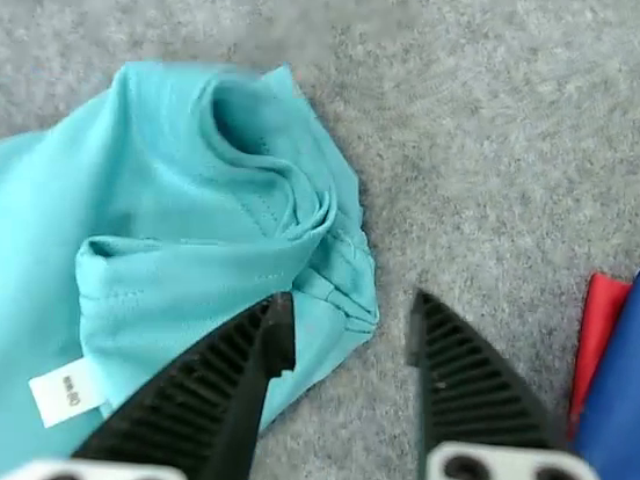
Measured from the camera, the spot at <50, 479> is 7.3 cm away.
The depth at the spot at <211, 278> is 17.3 cm.
Relative to the camera, the spot at <365, 131> sits at a depth of 20.5 cm.
Measured point to point, the spot at <365, 131> and the spot at <378, 379> are 9.5 cm apart.
Of the spot at <378, 379> and the spot at <516, 406>, nearest the camera position is the spot at <516, 406>.
Looking at the spot at <78, 195> and the spot at <624, 328>, the camera sits closer to the spot at <78, 195>.
A straight line from the spot at <516, 406> to the spot at <78, 195> would be 14.5 cm long.
